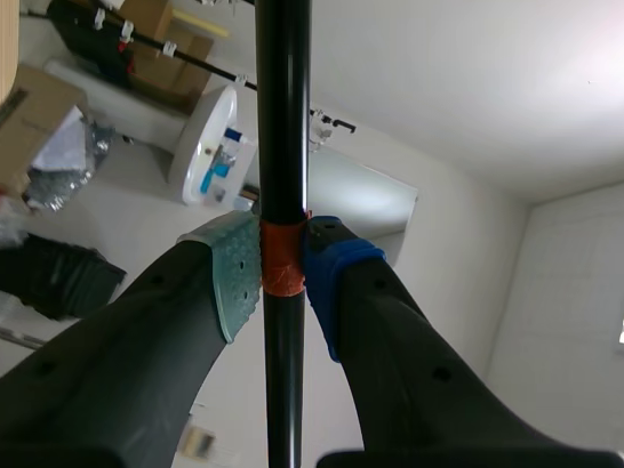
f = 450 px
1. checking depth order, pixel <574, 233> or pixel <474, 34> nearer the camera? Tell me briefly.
Pixel <474, 34>, by the look of it.
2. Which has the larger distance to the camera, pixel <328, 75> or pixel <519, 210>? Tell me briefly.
Looks like pixel <519, 210>.
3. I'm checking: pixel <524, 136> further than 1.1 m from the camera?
yes
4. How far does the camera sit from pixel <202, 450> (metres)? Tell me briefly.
Close to 2.12 m.
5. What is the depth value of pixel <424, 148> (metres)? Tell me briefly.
Approximately 2.48 m.
